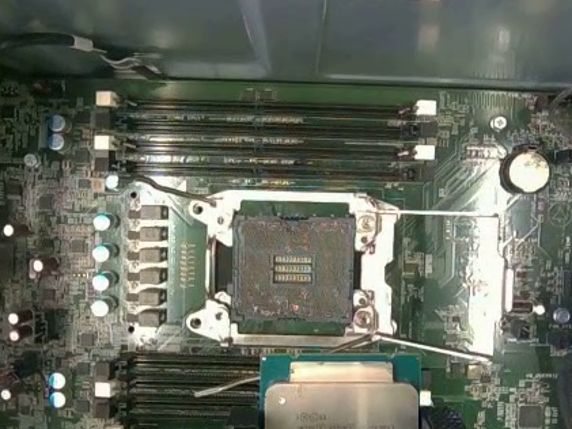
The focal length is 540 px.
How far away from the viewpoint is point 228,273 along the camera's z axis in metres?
0.266

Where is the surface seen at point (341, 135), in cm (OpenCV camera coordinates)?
(2.8, -3.9, 26.4)

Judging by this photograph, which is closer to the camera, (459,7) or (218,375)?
(459,7)

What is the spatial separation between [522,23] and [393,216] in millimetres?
110

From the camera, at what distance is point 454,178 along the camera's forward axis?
265 millimetres

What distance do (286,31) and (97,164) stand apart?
11.1 centimetres

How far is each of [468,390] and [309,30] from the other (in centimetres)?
19.0

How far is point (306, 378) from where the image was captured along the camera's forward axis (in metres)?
0.145

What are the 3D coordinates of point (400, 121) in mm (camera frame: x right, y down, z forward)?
(56, -45, 261)

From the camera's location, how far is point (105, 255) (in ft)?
0.858

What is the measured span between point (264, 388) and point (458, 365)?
0.510 ft

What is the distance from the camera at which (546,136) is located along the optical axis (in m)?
0.264

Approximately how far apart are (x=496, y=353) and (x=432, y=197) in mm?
86

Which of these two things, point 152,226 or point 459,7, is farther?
point 152,226

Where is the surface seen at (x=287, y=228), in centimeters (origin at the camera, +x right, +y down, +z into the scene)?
(0.1, 0.7, 26.4)

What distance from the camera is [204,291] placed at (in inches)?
10.55

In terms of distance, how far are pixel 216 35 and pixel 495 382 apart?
8.30 inches

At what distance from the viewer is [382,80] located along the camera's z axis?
26.1 centimetres

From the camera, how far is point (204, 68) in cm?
26.2

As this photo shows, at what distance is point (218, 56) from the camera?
0.240 metres
